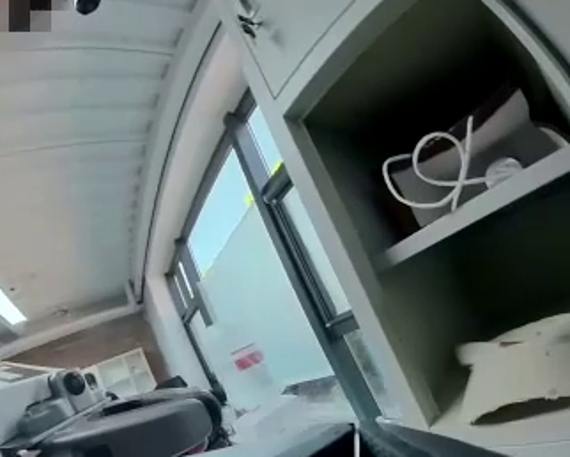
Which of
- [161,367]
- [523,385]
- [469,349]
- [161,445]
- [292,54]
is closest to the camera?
[161,445]

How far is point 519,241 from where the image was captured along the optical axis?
0.409 m

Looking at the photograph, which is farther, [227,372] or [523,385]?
[227,372]

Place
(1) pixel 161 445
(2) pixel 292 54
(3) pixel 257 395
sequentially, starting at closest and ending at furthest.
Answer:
(1) pixel 161 445
(2) pixel 292 54
(3) pixel 257 395

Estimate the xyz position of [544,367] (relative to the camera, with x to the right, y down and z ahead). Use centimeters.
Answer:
(21.9, 11.2, 13.8)

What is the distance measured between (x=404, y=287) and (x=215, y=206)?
7.115 ft

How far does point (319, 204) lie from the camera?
0.310 meters

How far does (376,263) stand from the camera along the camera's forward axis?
1.007 ft

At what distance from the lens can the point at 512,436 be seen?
13.7cm

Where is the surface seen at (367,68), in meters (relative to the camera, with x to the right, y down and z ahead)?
(0.089, -0.199, 0.305)

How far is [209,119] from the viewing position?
1853mm

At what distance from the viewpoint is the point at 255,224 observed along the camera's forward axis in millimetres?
1806

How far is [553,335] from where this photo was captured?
17.1 cm

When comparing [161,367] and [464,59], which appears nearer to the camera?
[464,59]

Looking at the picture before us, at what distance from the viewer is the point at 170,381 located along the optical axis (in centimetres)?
234.0

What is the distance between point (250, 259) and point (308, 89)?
1.651 m

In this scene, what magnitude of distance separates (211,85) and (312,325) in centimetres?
151.1

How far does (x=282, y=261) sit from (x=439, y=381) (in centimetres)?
126.5

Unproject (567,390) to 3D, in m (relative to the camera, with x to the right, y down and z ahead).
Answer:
(0.211, 0.115, 0.104)

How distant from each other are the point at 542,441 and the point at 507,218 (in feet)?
1.464

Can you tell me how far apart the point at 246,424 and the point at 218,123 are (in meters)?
1.828

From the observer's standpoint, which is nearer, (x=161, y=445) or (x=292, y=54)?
(x=161, y=445)

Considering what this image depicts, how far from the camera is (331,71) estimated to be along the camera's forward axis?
300 millimetres
